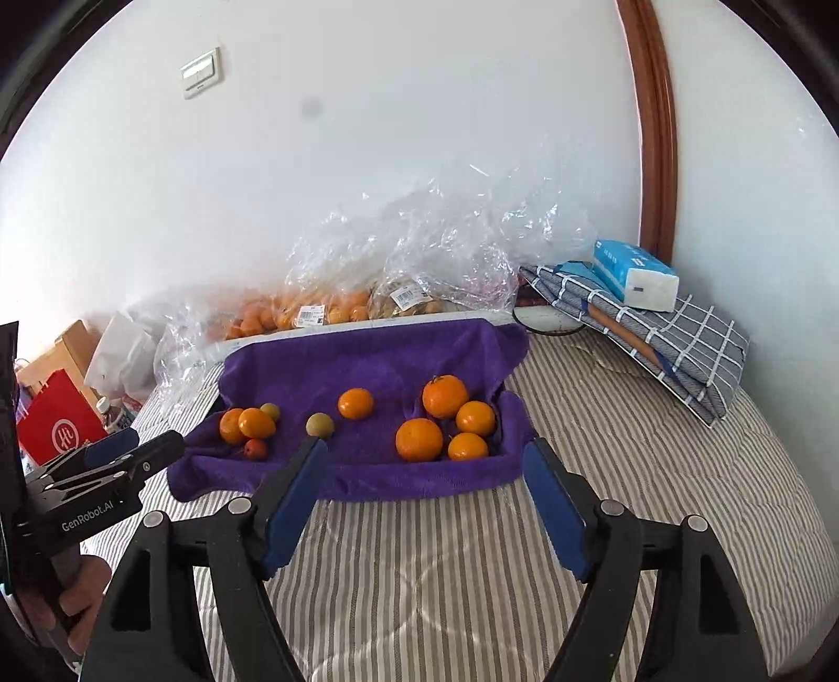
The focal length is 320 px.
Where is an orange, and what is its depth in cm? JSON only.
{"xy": [355, 403], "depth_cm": 31.7}
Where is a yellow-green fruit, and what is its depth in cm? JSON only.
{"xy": [319, 425], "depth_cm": 29.7}
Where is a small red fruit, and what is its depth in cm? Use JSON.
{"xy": [255, 449], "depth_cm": 28.3}
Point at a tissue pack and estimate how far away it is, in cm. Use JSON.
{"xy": [634, 273], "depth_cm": 34.4}
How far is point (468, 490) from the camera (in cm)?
24.0
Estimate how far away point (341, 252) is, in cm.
49.1
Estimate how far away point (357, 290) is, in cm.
49.2
